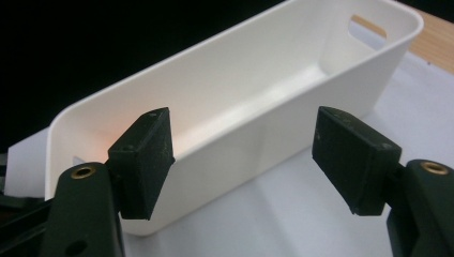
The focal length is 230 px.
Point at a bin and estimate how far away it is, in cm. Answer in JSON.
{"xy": [241, 80], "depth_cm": 24.9}
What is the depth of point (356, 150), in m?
0.08
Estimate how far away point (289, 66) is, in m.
0.27
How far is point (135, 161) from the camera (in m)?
0.07
